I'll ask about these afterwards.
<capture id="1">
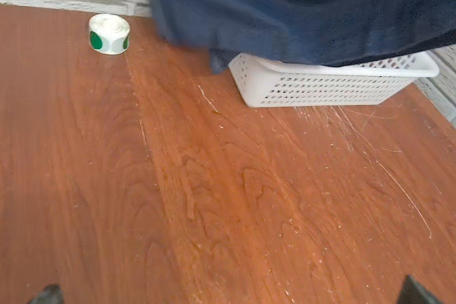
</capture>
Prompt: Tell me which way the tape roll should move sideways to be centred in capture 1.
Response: right

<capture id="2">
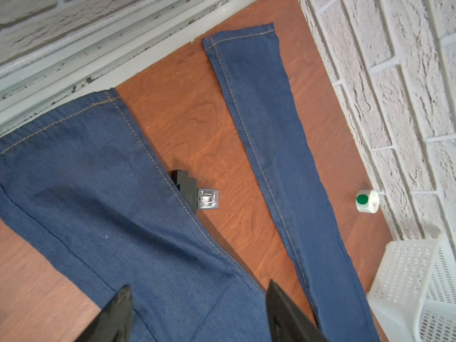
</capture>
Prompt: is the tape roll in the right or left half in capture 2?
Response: right

